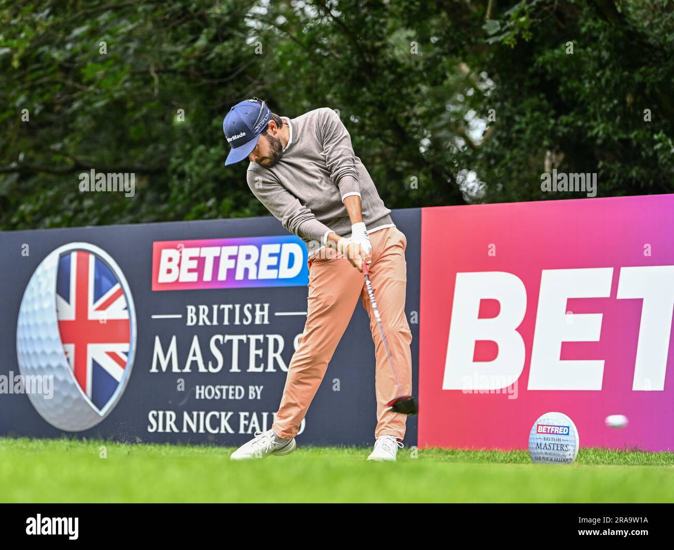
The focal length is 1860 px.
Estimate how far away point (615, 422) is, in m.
9.539
